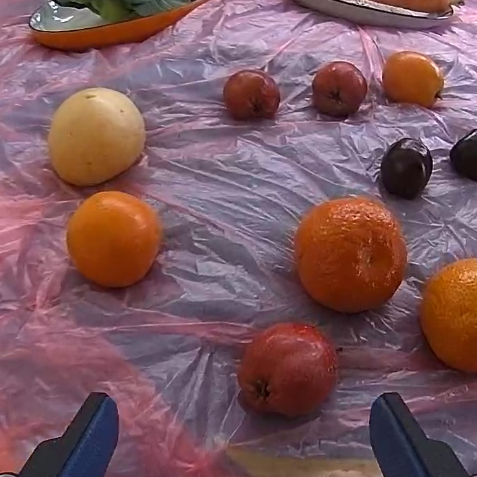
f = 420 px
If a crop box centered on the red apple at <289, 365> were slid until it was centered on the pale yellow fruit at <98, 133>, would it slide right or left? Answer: Left.
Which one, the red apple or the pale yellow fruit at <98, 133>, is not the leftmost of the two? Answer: The red apple.
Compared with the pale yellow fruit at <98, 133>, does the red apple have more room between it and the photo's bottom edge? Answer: No.
